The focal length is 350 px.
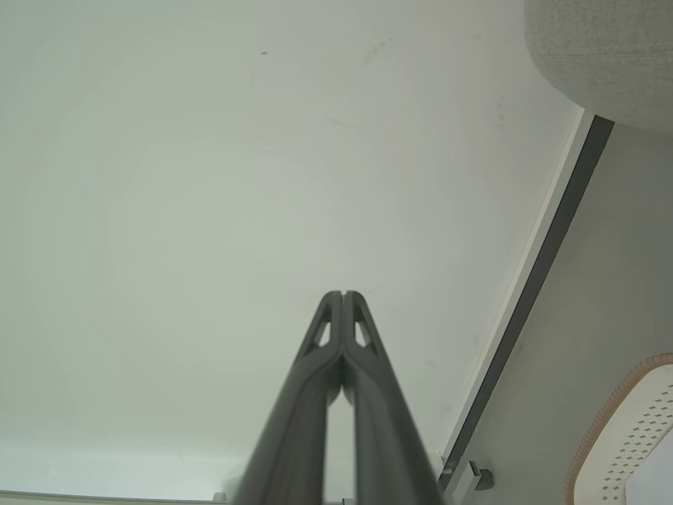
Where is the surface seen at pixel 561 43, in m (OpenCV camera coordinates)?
(0.172, -0.161, 0.263)

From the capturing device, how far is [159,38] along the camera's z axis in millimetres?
514

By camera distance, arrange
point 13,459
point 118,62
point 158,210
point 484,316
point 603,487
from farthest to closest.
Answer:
point 13,459
point 484,316
point 158,210
point 118,62
point 603,487

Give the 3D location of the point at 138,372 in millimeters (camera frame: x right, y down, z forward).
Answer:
(-476, 286, 799)

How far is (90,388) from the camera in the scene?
0.81 metres

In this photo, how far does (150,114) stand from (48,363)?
2.105 feet

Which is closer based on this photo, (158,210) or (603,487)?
(603,487)

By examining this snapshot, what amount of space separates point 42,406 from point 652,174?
1371mm

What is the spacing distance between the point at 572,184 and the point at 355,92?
1.372 feet

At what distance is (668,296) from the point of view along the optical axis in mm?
455

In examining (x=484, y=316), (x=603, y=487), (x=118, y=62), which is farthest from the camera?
(x=484, y=316)

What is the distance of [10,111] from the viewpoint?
1.796 ft

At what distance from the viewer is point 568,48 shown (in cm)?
25.8

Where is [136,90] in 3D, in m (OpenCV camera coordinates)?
(-0.308, -0.248, 0.543)

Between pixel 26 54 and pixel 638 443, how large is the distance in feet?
3.26

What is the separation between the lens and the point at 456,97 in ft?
1.82

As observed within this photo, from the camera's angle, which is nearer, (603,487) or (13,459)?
(603,487)

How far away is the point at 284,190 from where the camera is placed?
2.026 ft

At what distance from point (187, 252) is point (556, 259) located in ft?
2.43

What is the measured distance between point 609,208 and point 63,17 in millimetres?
902

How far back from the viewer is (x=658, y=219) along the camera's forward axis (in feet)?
1.59

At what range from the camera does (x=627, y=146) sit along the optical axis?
549 millimetres

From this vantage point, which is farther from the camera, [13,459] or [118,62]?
[13,459]
